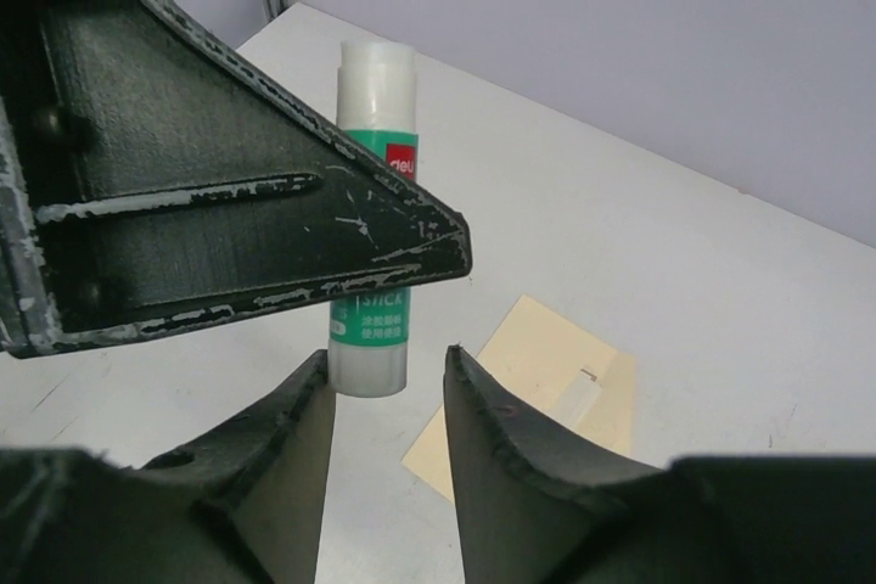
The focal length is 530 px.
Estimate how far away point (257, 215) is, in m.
0.10
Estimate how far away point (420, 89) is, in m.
0.72
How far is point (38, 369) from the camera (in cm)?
53.1
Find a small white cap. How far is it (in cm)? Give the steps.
Pixel: (376, 69)
Endpoints: (375, 129), (379, 41)
Size in the image = sqrt((379 - 375)**2 + (129 - 41)**2) = 88 px
Physical size ~ 1.8 cm
Depth = focal length * physical size / size in the image = 530 * 1.8 / 88 = 10.8 cm
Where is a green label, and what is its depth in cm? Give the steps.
Pixel: (369, 315)
Endpoints: (331, 317), (408, 317)
Size in the image = 408 - 331 = 77 px
Physical size ~ 1.8 cm
Depth = focal length * physical size / size in the image = 530 * 1.8 / 77 = 12.4 cm
